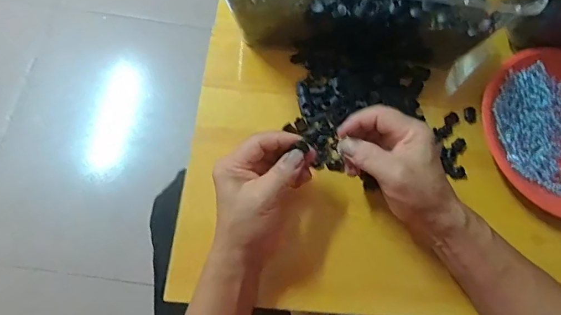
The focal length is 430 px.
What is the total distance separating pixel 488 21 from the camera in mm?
398

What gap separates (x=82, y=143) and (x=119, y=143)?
0.090 m

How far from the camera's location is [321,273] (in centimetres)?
43.4

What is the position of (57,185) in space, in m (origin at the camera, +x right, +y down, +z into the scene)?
(-0.521, 0.062, 1.069)

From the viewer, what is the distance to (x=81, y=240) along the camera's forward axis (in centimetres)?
100.3

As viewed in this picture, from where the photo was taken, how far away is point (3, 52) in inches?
42.51

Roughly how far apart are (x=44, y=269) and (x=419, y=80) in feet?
2.643

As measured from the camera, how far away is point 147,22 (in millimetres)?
1253

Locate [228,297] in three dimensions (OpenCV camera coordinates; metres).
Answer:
(-0.040, 0.111, 0.364)

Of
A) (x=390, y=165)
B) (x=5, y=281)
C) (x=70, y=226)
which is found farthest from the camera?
(x=70, y=226)

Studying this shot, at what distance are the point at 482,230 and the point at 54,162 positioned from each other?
101.6 centimetres

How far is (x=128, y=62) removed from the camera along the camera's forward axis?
1238mm

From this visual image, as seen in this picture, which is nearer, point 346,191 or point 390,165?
point 390,165

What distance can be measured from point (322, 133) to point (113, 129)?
89.0 centimetres

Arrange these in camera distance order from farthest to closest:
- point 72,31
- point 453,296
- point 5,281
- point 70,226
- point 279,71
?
point 72,31
point 70,226
point 5,281
point 279,71
point 453,296

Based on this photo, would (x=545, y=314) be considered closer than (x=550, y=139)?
Yes

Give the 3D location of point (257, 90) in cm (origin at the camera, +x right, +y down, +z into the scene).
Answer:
(-2.4, -7.7, 48.2)

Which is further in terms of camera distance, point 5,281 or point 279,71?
point 5,281

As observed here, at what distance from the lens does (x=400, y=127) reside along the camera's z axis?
35.9cm

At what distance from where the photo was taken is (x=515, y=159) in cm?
44.9

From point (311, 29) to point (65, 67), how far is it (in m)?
0.890

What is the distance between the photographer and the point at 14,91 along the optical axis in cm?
106.1

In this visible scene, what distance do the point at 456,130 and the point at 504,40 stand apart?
0.136 metres
